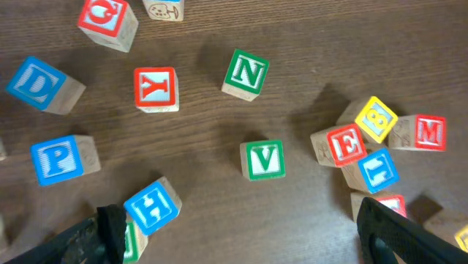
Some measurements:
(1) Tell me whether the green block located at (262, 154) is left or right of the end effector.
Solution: right
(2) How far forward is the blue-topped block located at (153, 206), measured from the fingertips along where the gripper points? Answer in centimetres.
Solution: about 6.3 centimetres
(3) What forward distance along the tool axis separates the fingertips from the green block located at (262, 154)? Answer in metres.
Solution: about 0.092 metres
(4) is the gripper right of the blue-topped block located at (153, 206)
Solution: yes
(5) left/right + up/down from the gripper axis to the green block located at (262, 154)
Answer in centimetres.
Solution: right 2.3 centimetres, down 2.7 centimetres
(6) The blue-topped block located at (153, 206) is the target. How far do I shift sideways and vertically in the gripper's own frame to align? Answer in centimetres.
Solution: left 5.9 centimetres, down 5.5 centimetres
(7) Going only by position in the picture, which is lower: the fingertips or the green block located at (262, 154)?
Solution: the fingertips
